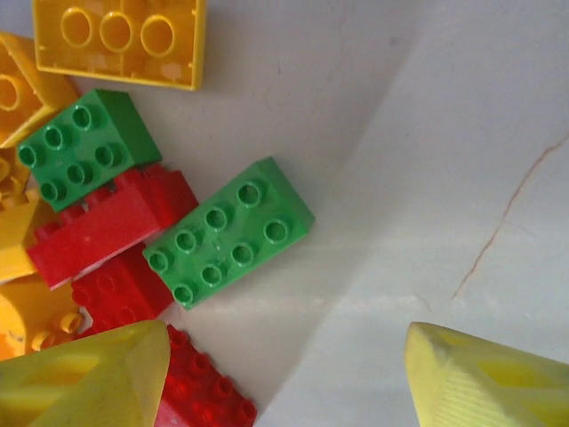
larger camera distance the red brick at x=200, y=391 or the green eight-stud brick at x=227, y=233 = the red brick
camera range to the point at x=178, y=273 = 14cm
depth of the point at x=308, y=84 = 13cm
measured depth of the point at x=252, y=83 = 13cm
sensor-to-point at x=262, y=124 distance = 14cm
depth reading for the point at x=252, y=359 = 17cm
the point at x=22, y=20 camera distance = 15cm
